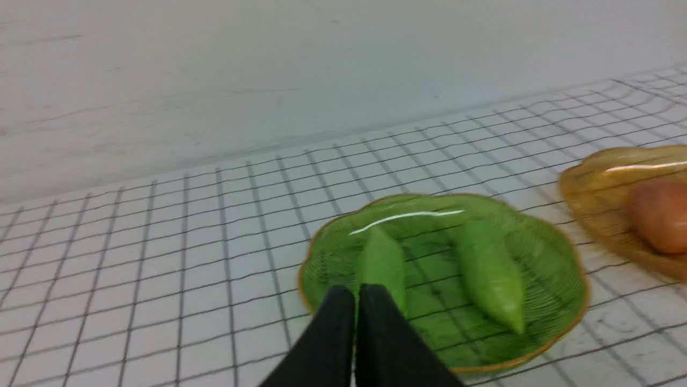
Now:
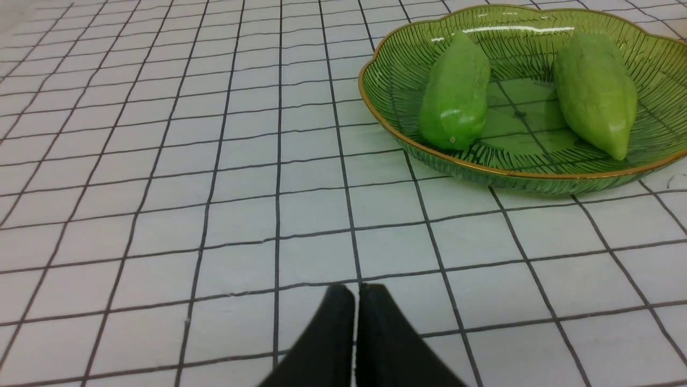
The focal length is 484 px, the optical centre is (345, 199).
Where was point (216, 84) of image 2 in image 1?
[167, 286]
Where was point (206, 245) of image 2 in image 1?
out of view
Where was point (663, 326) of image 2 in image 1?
out of view
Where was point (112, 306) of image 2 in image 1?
out of view
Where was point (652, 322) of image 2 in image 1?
out of view
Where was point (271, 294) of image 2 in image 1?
out of view
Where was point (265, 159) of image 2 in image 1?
[222, 366]
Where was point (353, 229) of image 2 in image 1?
out of view
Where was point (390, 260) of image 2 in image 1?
out of view
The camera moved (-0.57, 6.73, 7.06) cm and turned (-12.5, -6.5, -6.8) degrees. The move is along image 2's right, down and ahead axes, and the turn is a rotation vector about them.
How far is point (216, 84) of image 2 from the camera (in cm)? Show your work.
In image 1: (167, 286)
Lens distortion: small
Corrected for the turn = (167, 286) rotated by (12.5, 6.5, 6.8) degrees = (226, 161)
Shift in y = 161 - 84 = 77 px
Pixels from centre = 161 - 199 = -38 px
Depth = (focal length * move down - pixels from centre * move ahead) / shift = (484 * 6.73 - (-38) * 7.06) / 77 = (3257.32 - (-268.28)) / 77 = 3525.6 / 77 = 45.8 cm
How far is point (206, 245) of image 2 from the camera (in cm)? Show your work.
In image 1: out of view, so can't triangulate
Estimated depth: about 30.3 cm
